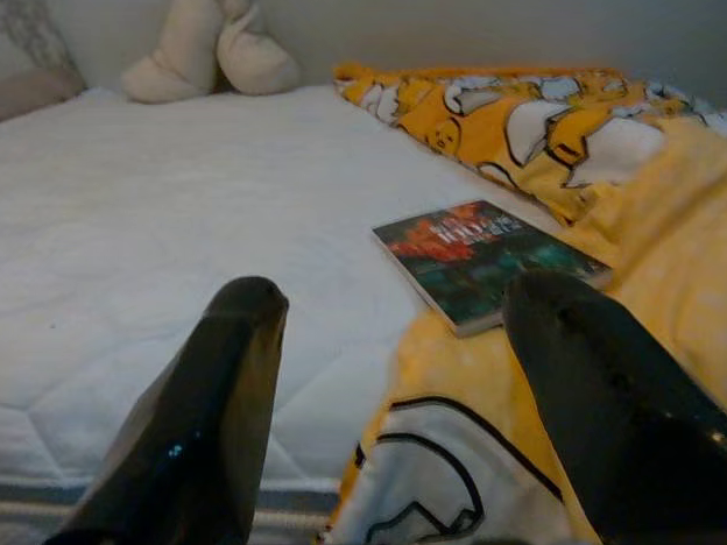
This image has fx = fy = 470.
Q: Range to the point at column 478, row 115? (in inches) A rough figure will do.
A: 28 in
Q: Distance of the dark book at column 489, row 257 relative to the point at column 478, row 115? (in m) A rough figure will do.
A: 0.35 m
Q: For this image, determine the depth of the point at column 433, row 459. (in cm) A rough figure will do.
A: 31 cm
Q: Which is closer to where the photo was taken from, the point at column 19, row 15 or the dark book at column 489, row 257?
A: the dark book at column 489, row 257
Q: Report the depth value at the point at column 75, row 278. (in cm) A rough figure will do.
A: 50 cm
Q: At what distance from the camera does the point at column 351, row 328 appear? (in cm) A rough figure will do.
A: 40 cm
